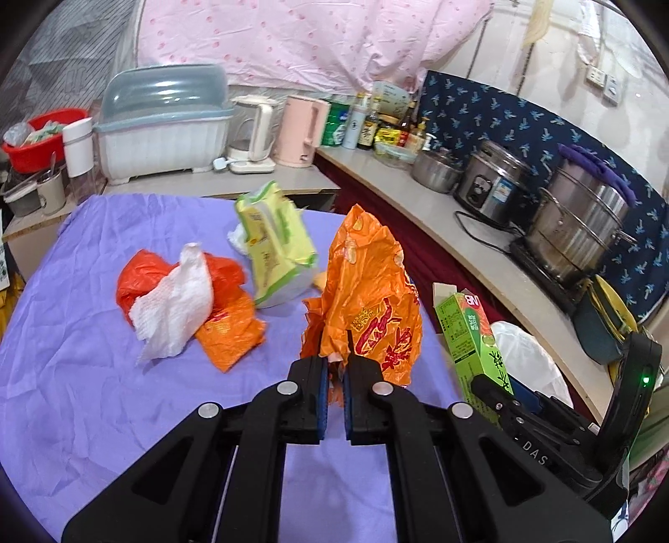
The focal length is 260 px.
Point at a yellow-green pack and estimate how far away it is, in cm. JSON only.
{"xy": [272, 247], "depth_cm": 28.5}
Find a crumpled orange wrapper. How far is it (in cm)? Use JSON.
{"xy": [372, 297], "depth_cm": 12.7}
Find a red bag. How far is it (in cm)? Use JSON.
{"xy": [142, 276], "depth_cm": 22.7}
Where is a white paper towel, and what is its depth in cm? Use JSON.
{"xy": [176, 301], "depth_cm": 22.0}
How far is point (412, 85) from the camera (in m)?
1.020
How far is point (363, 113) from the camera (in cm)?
88.6
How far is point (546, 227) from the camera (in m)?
0.503
